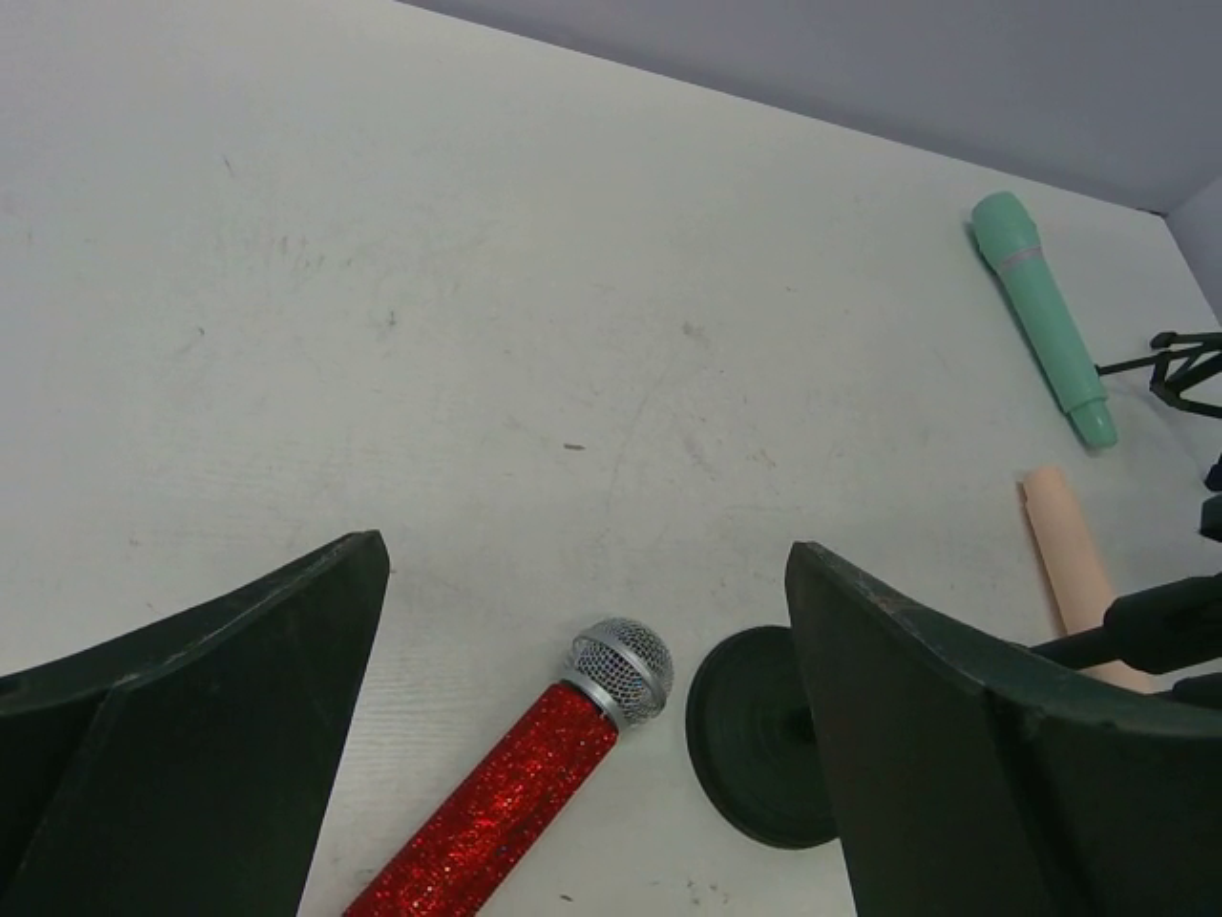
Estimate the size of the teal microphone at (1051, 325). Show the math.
True span ≈ 23.3 cm
Endpoints: (987, 196), (1111, 444)
Apparent span = √((1111 - 987)² + (444 - 196)²) = 277 px
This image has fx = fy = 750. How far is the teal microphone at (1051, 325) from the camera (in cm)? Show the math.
Distance = focal length · true span / apparent span = 750 · 23.3 / 277 = 63.1 cm
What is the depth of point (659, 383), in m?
0.469
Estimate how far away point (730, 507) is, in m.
0.446
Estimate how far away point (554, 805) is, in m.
0.312
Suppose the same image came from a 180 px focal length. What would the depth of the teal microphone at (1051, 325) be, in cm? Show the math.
Distance = focal length · true span / apparent span = 180 · 23.3 / 277 = 15.1 cm
